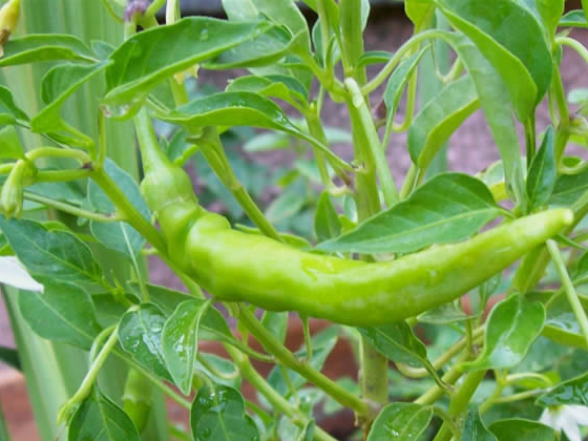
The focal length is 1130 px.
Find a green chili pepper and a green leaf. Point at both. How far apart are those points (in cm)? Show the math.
Green chili pepper: pixel (322, 273), depth ≈ 23.1 cm
Green leaf: pixel (424, 218), depth ≈ 21.6 cm
Difference in the image plane ≈ 2.1 cm
Depth difference = 23.1 − 21.6 = 1.5 cm
Total distance = √(difference in the image plane² + depth difference²) = √(2.1² + 1.5²) = 2.6 cm
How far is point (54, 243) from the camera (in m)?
0.277
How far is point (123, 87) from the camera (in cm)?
21.7
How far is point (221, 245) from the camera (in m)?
0.241
